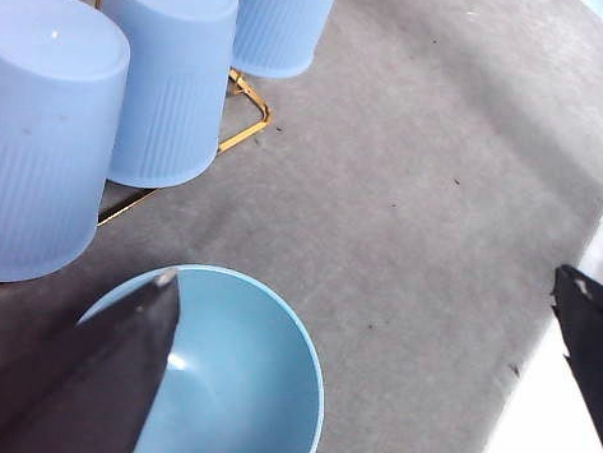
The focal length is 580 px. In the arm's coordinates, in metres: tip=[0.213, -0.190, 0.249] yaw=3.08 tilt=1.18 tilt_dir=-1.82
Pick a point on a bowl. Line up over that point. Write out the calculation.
Bowl: at (226, 364)
Where the gripper would land: below the image
Gap right in the image ≈ 0.008 m
Gap up in the image ≈ 0.072 m
Image right, in the arm's axes = (cos(yaw), sin(yaw)) = (cos(3.08), sin(3.08)) = (-0.998, 0.062)
Image up, in the arm's axes = (-sin(yaw), cos(yaw)) = (-0.062, -0.998)
Move = gap right · image right + gap up · image up = 0.008 · (-0.998, 0.062) + 0.072 · (-0.062, -0.998) = (-0.012, -0.071) m
Goal = tip + move = (0.213, -0.190) + (-0.012, -0.071) = (0.201, -0.261) m
Length of the move = √((-0.012)² + (-0.071)²) = 0.072 m
Already lined up (within 0.02 m)? 0.072 ≥ 0.02, so no
